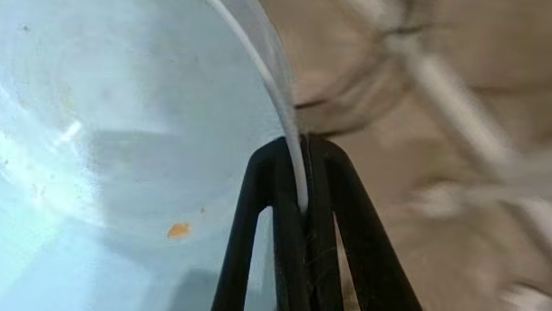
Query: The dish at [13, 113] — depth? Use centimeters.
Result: About 16 centimeters.
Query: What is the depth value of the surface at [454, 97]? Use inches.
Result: About 22 inches.
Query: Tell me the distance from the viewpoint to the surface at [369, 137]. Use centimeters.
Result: About 69 centimeters.
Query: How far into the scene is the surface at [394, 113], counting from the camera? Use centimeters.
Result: About 69 centimeters.
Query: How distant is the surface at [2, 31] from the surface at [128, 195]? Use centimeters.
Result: About 6 centimeters.
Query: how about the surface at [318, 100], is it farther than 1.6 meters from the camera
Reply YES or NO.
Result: NO.
